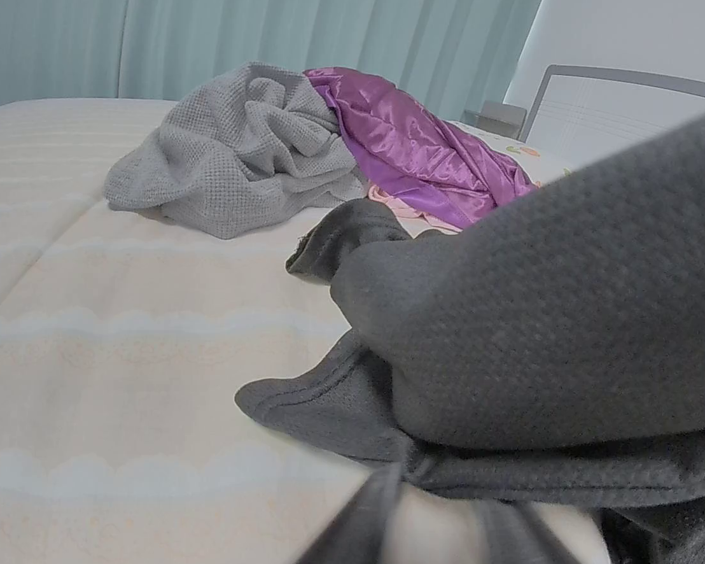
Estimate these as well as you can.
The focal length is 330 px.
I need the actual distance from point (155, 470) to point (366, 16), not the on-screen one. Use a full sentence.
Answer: The direct distance between point (155, 470) and point (366, 16) works out to 155.4 cm.
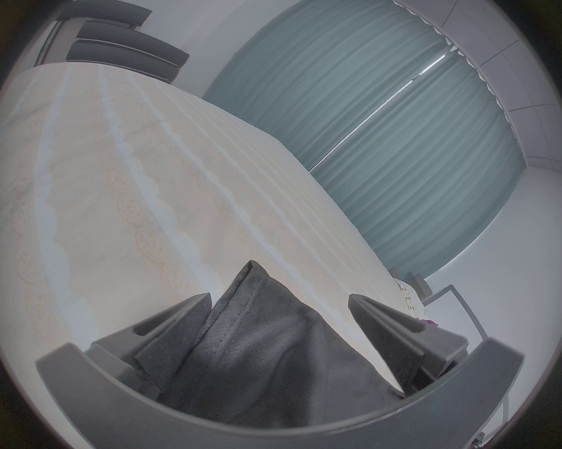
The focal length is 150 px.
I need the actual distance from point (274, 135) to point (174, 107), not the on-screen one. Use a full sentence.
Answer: The direct distance between point (274, 135) and point (174, 107) works out to 130.5 cm.
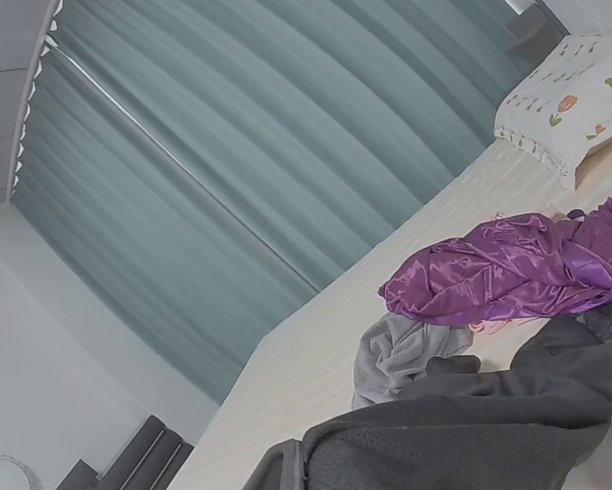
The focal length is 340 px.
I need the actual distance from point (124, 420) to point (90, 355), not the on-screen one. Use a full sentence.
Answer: The direct distance between point (124, 420) and point (90, 355) works out to 63.4 cm.
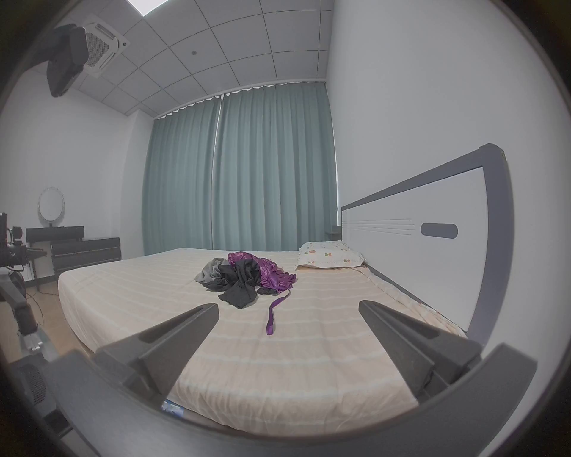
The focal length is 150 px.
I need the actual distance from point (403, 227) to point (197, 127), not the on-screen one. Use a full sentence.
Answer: The direct distance between point (403, 227) and point (197, 127) works out to 292.6 cm.
